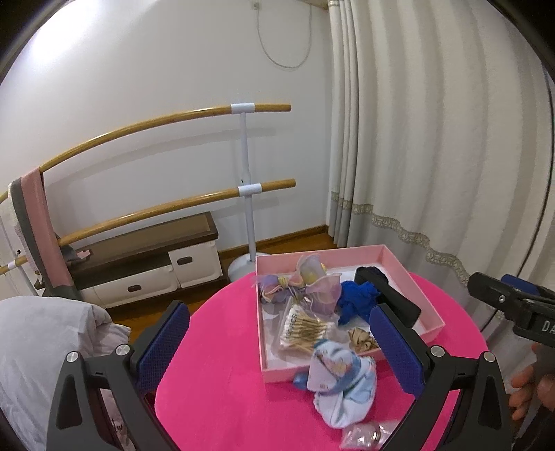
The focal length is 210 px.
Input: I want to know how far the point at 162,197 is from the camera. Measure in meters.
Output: The point at 162,197 sits about 1.300 m away.
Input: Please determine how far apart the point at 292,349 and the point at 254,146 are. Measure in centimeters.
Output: Around 126.3 cm.
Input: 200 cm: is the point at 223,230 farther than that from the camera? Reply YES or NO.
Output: NO
